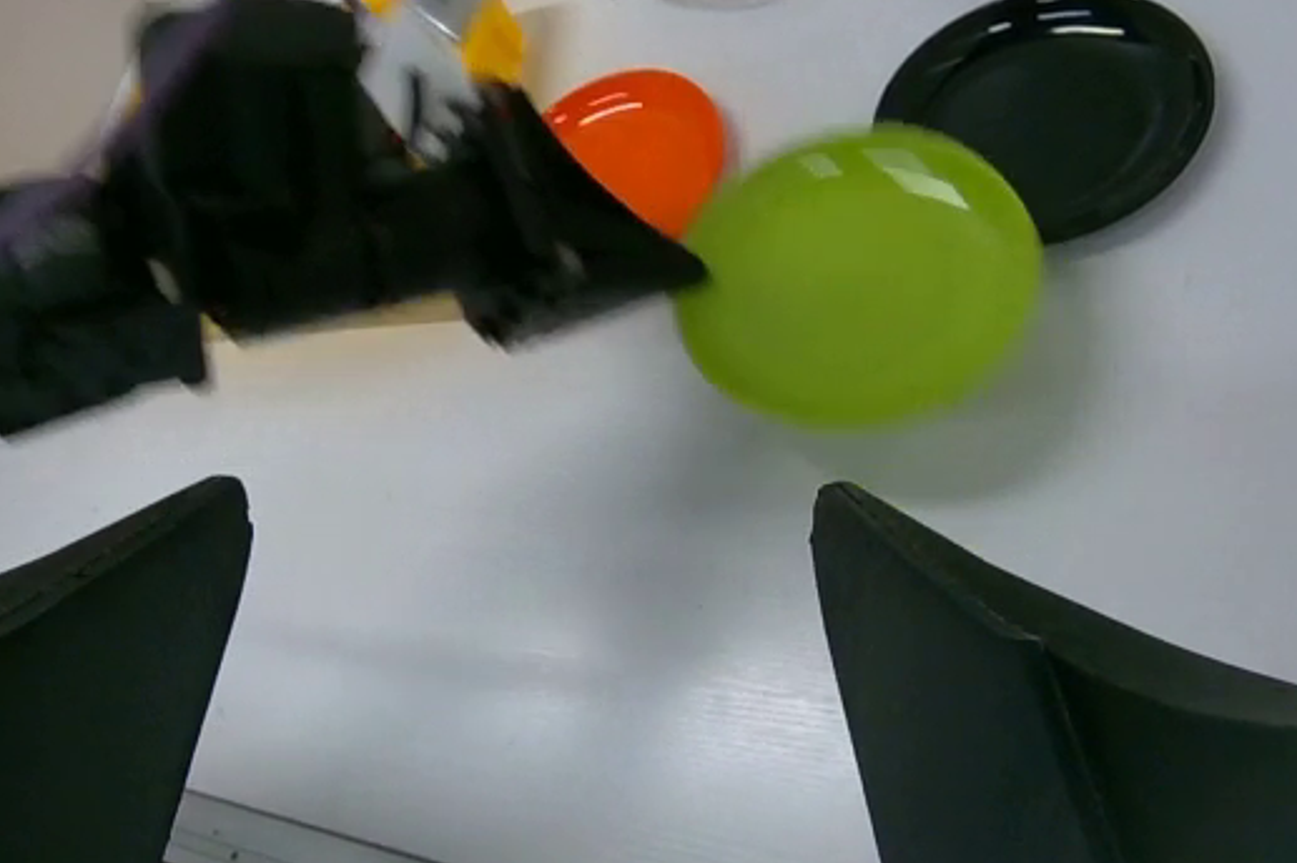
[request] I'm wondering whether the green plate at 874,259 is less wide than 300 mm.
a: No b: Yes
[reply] b
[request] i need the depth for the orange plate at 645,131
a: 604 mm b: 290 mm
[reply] a
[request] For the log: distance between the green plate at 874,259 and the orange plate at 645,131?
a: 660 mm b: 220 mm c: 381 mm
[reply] b
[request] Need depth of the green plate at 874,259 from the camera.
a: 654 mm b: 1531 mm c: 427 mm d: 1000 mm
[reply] c
